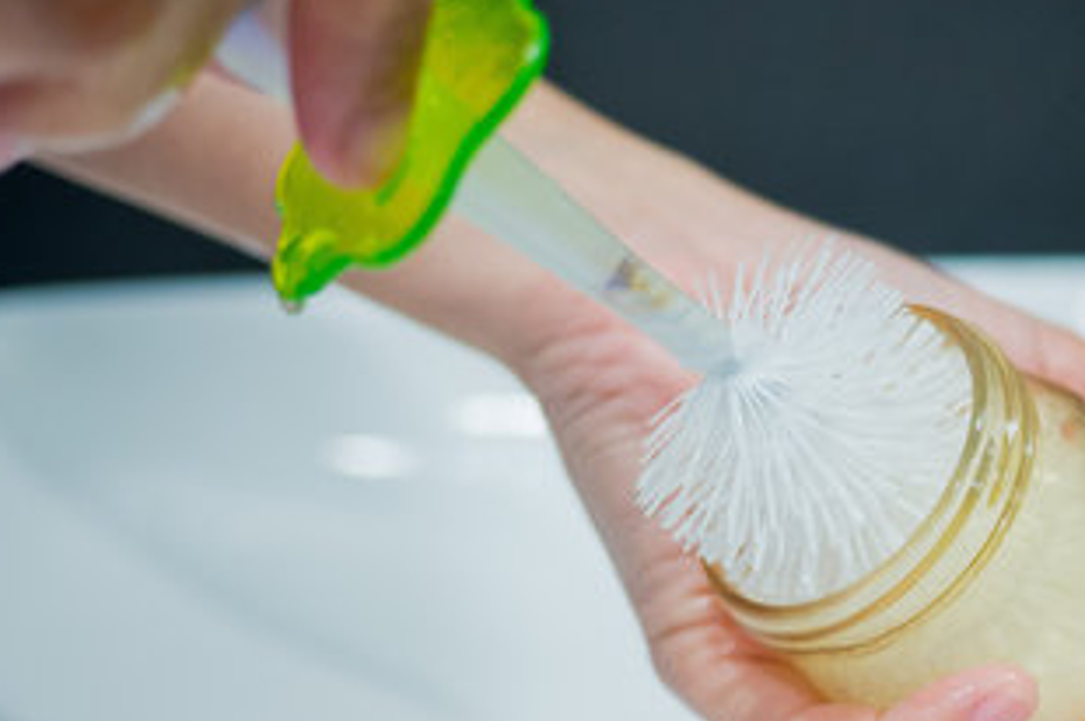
Planning a pinch grasp: is the white brush bristle narrower than the 4 inches finger gap? Answer yes or no.
=> yes
camera to the white brush bristle distance pls
=> 24.1 inches
